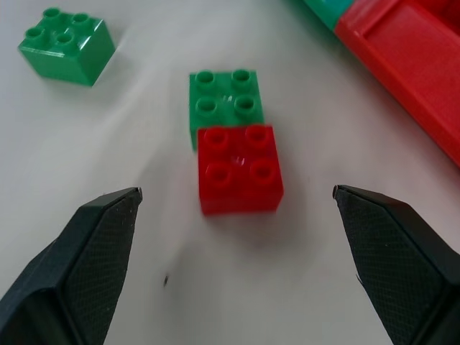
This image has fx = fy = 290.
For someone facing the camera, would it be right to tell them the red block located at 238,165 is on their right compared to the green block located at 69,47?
no
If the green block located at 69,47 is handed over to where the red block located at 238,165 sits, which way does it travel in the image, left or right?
right
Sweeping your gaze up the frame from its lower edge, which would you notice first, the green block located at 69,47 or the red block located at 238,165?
the red block
